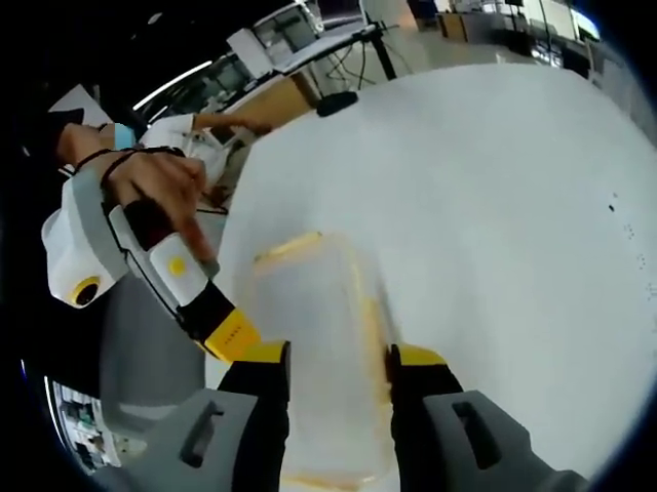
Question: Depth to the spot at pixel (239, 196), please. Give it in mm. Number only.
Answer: 403

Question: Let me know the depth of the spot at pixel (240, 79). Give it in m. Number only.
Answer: 3.402

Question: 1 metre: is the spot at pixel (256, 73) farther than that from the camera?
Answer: Yes

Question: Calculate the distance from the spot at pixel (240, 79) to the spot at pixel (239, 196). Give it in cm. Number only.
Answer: 516.1

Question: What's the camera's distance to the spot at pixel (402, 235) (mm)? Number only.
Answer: 207

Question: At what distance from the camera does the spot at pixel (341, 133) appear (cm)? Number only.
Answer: 34.7

